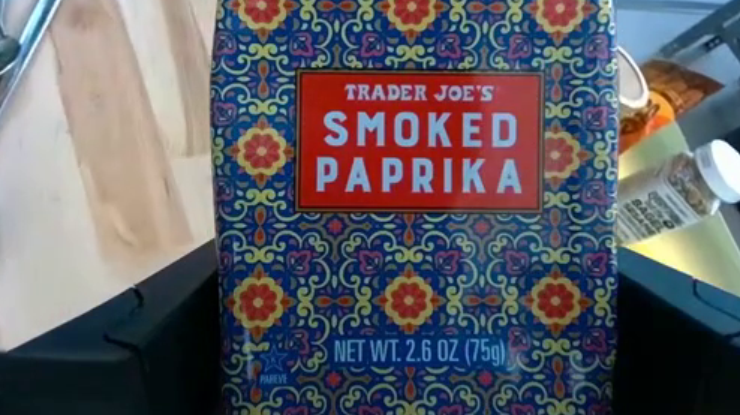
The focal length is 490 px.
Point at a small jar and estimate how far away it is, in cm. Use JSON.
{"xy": [673, 194], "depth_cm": 36.2}
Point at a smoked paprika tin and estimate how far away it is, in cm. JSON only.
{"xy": [417, 99], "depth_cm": 7.3}
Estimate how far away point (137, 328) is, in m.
0.06
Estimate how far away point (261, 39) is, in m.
0.07
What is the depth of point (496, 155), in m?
0.07
